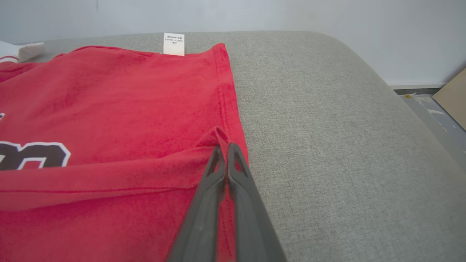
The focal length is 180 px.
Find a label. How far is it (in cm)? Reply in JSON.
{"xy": [174, 44], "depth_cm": 22.4}
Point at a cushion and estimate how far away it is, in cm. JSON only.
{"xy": [327, 127], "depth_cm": 18.5}
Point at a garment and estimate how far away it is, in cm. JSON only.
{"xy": [109, 101], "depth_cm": 17.5}
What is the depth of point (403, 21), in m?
0.480
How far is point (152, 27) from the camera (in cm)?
40.5
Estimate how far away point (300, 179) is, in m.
0.149
